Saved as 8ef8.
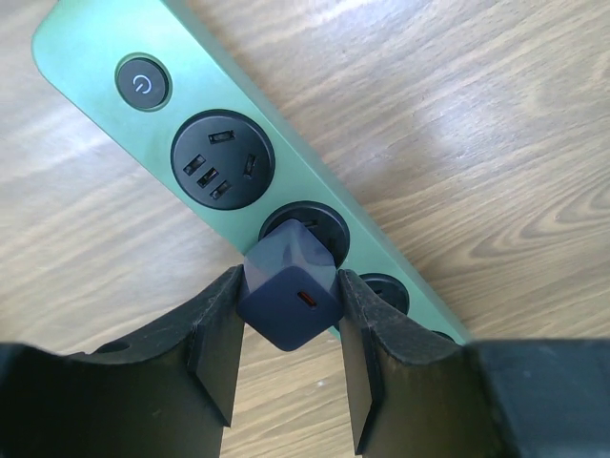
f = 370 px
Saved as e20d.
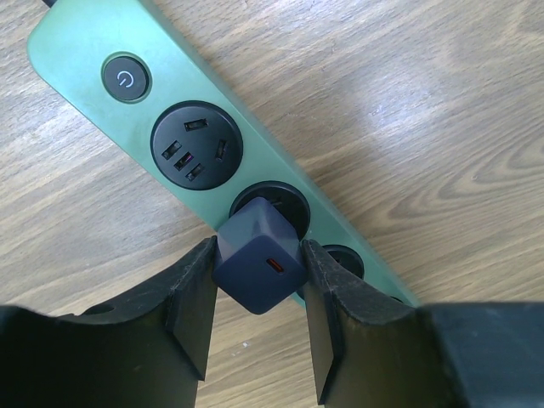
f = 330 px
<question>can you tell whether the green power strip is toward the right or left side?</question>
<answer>Left</answer>
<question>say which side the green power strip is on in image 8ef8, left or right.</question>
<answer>Left</answer>
